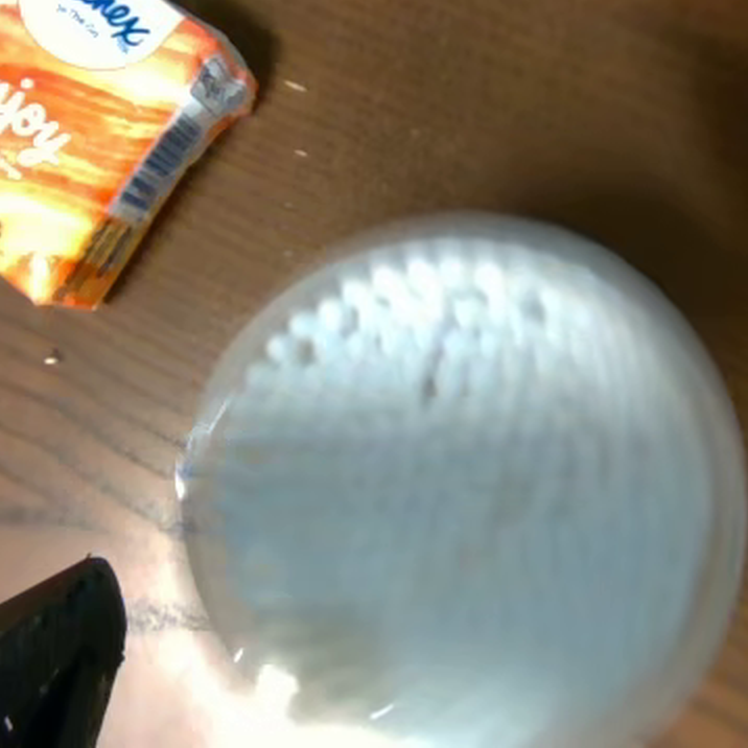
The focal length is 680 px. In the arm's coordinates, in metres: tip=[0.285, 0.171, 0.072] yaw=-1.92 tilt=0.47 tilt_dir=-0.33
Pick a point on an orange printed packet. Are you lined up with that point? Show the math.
Orange printed packet: pixel (90, 88)
Spot straight below the gripper: (452, 609)
Gap right in the picture ≈ -0.082 m
Gap up in the picture ≈ 0.099 m
Picture right, in the arm's axes = (cos(yaw), sin(yaw)) = (cos(-1.92), sin(-1.92)) = (-0.342, -0.940)
Picture up, in the arm's axes = (-sin(yaw), cos(yaw)) = (0.940, -0.342)
Move = gap right * picture right + gap up * picture up = -0.082 * (-0.342, -0.940) + 0.099 * (0.940, -0.342) = (0.121, 0.043) m
Goal = tip + move = (0.285, 0.171) + (0.121, 0.043) = (0.406, 0.214) m
Distance to move = sqrt(0.121^2 + 0.043^2) = 0.128 m
Lined up (within 0.02 m)? 0.128 >= 0.02, so no
